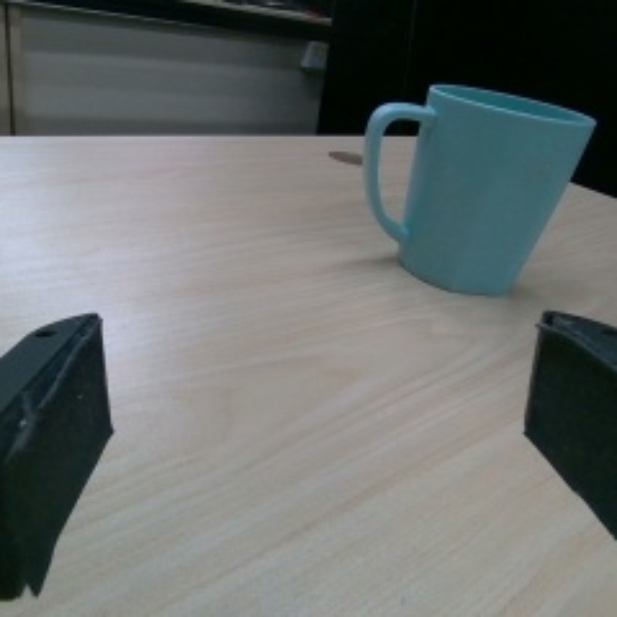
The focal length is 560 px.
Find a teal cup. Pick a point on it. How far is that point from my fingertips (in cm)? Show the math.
Where the fingertips would meet: at (315, 340), depth ~ 11.2 cm
Teal cup: at (502, 142), depth ~ 26.9 cm
Forward = object depth - fingertip depth = 26.9 - 11.2 = 15.7 cm
Right of the fingertips ~ 10.6 cm
Down from the fingertips ~ -8.7 cm
Straight-line distance = sqrt(forward**2 + right**2 + down**2) = sqrt(15.7**2 + 10.6**2 + (-8.7)**2) = 20.8 cm
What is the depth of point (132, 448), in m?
0.176
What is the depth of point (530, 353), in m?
0.271
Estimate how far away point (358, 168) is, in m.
0.524
